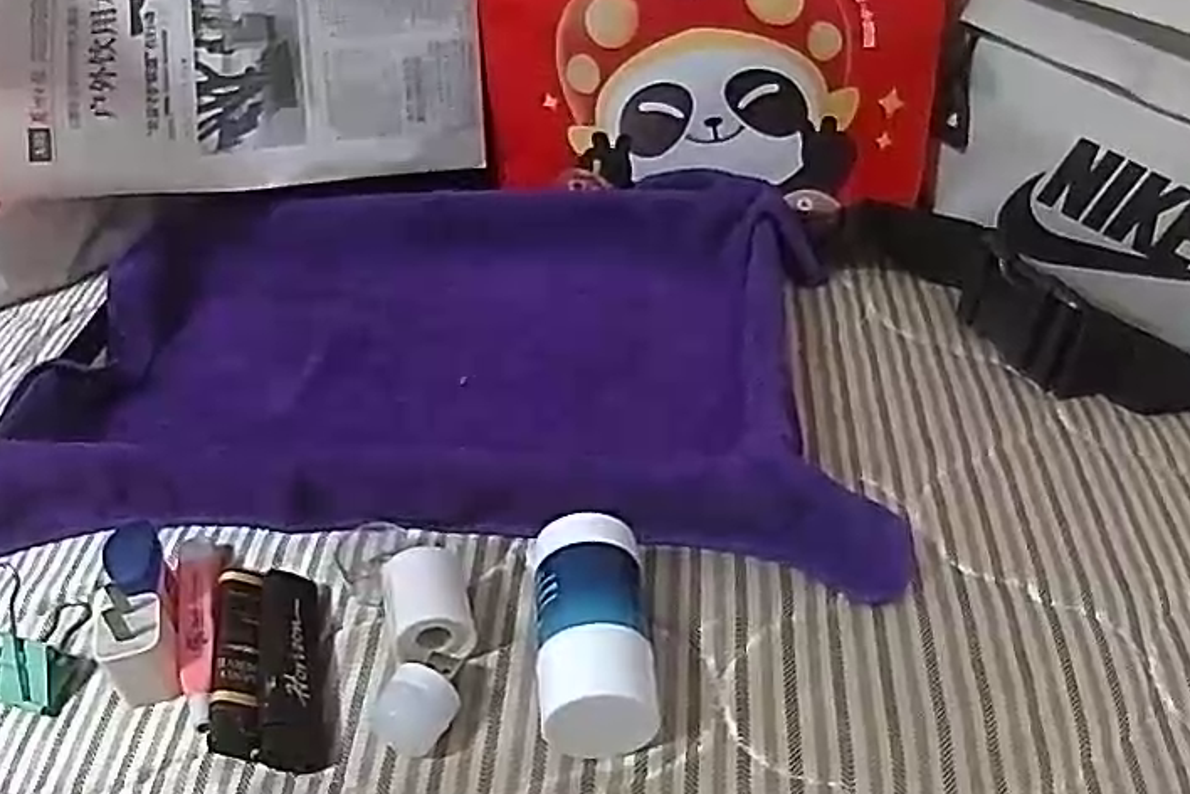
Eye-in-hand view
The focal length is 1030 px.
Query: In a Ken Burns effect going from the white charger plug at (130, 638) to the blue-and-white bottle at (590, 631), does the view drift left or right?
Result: right
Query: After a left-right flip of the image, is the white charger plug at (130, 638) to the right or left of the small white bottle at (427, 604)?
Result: right
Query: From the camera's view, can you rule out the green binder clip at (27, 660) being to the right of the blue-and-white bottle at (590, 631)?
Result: yes
